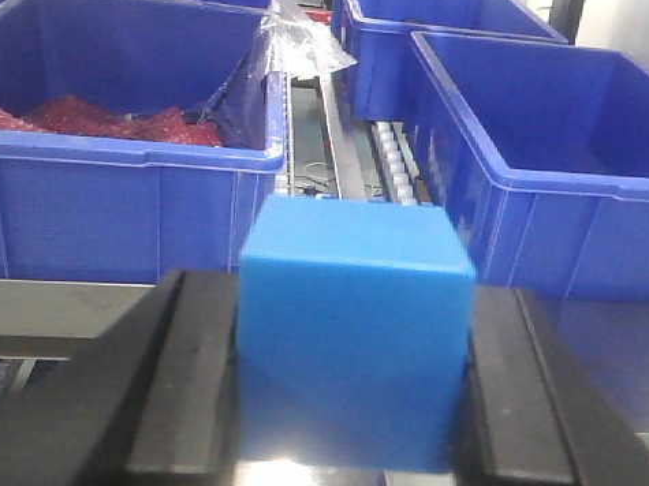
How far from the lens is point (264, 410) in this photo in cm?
10.5

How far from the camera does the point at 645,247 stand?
68.6cm

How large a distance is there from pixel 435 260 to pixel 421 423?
0.03m

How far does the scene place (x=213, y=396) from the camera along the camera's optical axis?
8.7cm

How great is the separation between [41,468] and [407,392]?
5.3cm

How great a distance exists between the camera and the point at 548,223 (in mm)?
662

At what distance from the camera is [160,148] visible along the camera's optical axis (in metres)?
0.58

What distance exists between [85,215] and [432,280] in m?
0.56

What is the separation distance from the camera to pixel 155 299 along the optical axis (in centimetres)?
10.5

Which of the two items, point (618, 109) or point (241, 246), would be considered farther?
point (618, 109)

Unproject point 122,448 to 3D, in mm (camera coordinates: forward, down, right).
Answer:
(78, 23, -22)

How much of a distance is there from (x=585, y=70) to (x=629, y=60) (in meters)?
0.07

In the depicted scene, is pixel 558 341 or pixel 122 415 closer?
pixel 122 415

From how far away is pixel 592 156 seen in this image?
1087 mm

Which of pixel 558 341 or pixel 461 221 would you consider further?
pixel 461 221

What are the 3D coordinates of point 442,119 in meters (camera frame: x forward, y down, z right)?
(0.825, -0.153, 0.145)

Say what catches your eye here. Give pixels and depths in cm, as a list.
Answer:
- shelf (8, 311): 62.6 cm
- bright blue block (353, 336): 9.7 cm

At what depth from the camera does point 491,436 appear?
0.08 metres
